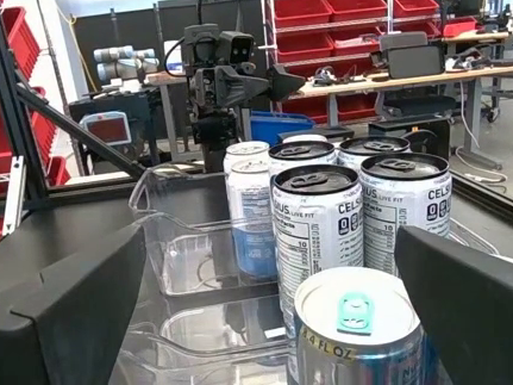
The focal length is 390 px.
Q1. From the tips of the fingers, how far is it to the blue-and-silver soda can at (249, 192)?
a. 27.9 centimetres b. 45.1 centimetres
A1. a. 27.9 centimetres

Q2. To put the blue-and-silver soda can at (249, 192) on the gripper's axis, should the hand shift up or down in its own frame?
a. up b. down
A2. b. down

